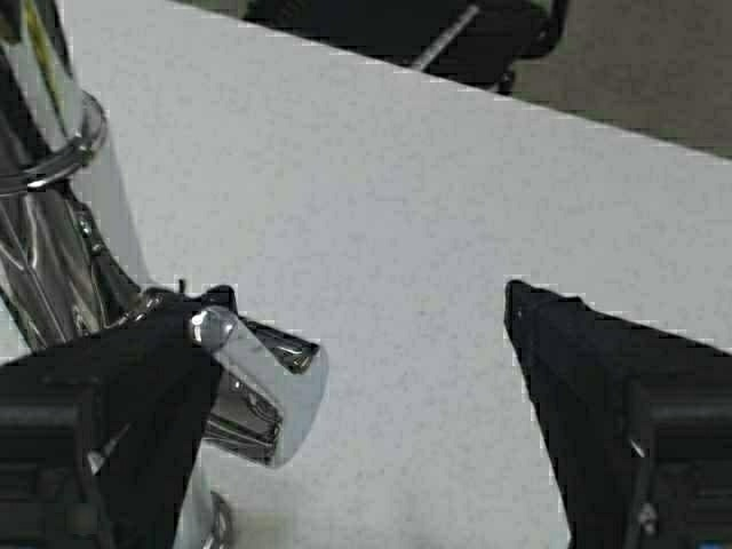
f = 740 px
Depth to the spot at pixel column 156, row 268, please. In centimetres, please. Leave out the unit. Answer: 48.0
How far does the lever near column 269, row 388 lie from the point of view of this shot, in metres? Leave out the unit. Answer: 0.173
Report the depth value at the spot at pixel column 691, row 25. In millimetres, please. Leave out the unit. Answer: 2519
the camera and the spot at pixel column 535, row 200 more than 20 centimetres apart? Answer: yep
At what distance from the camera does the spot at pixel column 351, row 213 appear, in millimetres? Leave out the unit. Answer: 525
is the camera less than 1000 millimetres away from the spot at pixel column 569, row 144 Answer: yep
